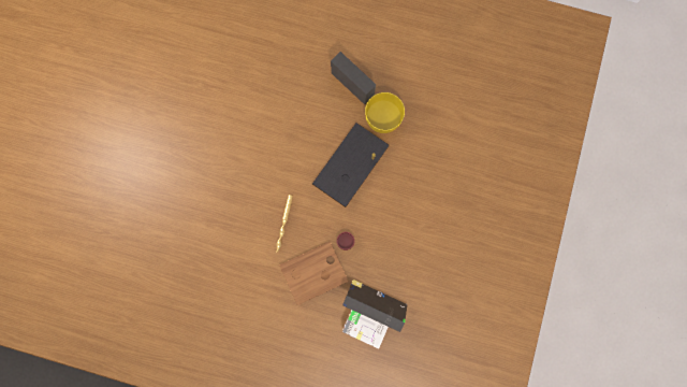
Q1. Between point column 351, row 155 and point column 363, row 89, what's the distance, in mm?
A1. 122

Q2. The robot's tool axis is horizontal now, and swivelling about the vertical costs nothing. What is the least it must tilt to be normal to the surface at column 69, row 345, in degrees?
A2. 90

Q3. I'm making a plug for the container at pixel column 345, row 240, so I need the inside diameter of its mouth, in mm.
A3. 29

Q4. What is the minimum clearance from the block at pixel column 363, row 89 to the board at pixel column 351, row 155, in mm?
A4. 40

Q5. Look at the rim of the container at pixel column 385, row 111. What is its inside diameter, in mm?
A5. 70

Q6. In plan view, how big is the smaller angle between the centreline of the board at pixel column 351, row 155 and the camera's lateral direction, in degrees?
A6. 55

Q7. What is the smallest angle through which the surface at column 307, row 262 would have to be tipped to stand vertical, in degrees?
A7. 90

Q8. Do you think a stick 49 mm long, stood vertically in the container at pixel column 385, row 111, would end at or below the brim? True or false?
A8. False.

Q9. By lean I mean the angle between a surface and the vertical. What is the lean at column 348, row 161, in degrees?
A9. 90

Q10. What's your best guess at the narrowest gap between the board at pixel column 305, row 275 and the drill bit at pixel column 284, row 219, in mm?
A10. 22

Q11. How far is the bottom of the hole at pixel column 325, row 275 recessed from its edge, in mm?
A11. 5

